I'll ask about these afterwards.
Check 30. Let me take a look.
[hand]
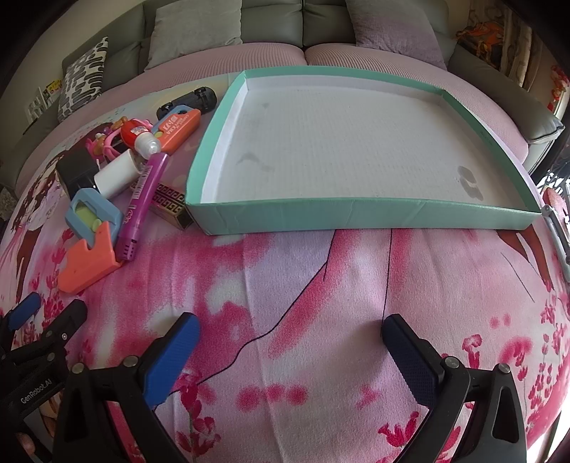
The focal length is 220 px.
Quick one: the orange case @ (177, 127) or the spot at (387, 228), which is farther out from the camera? orange case @ (177, 127)
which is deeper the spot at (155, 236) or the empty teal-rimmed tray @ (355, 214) spot at (155, 236)
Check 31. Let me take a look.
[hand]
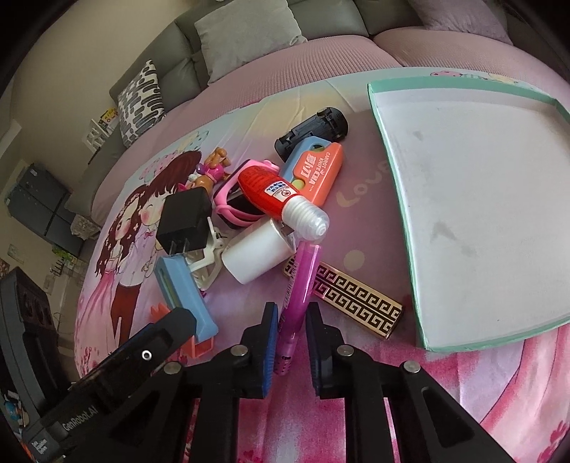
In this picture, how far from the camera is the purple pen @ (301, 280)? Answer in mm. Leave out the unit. 112
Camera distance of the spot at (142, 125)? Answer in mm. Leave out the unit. 775
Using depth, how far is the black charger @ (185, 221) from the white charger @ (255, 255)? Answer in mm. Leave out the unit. 65
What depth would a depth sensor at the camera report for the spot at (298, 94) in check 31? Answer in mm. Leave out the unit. 262
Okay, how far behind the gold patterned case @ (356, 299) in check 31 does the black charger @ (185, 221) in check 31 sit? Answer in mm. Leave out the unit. 40
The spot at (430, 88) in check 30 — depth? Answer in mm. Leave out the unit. 198
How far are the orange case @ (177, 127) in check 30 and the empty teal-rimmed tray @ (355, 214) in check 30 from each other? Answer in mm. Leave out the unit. 188
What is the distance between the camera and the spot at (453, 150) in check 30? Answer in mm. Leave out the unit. 163
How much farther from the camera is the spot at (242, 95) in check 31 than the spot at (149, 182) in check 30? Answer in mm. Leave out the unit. 263
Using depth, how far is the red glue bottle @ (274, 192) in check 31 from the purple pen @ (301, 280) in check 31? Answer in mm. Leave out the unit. 55
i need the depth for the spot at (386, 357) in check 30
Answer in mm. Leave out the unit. 92
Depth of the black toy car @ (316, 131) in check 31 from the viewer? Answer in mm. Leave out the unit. 176
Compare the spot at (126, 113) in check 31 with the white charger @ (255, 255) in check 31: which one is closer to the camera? white charger @ (255, 255) in check 31
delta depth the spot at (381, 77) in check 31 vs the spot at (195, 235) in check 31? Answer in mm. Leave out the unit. 63
